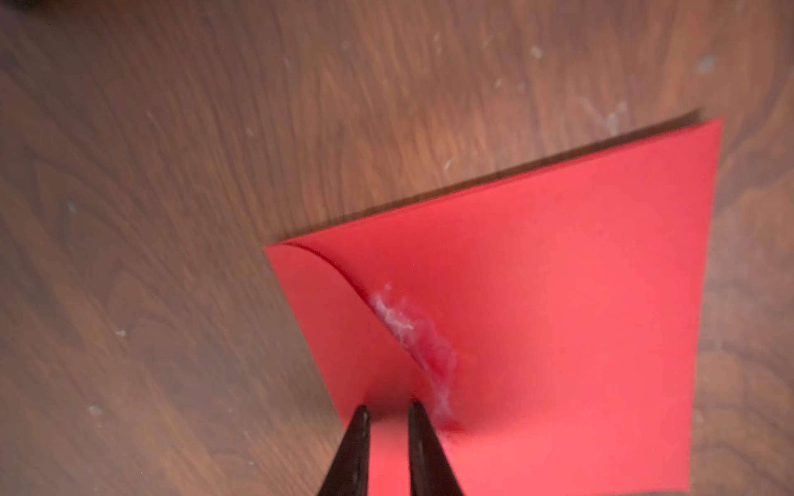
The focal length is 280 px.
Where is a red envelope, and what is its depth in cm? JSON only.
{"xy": [558, 321], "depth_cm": 7.6}
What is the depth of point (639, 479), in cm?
9.4
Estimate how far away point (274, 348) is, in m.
0.095
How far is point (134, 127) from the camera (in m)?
0.076
